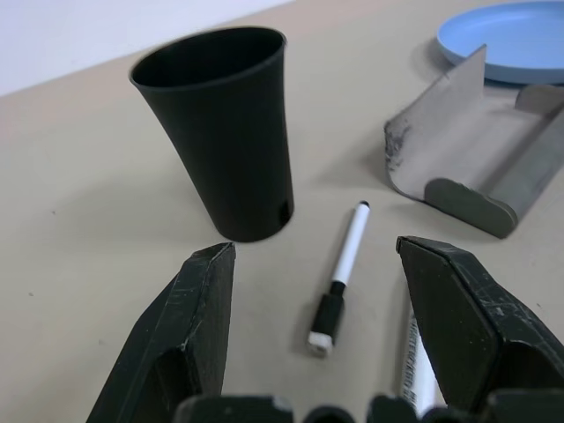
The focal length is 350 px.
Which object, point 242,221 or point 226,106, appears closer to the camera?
point 226,106

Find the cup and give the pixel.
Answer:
[225, 133]

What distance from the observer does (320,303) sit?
17.1cm

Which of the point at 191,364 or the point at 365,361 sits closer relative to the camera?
the point at 191,364

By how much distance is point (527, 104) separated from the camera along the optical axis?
273 millimetres

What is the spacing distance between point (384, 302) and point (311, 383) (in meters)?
0.057

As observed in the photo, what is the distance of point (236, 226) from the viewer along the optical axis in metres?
0.208

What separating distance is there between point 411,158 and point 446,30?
23.5 centimetres

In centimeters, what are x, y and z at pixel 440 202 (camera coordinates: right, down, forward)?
(9.6, -0.7, 21.2)

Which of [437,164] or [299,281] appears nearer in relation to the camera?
[299,281]

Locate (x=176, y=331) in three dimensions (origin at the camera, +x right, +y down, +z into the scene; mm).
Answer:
(-19, 21, 62)

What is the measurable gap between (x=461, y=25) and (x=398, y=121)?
0.943 feet

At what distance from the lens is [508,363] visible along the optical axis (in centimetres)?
6.1

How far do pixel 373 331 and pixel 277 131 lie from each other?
11.3cm

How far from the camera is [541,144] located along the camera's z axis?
0.210 m

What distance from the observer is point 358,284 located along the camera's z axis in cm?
19.3

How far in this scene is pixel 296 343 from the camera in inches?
6.88

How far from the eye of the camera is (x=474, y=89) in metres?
0.281
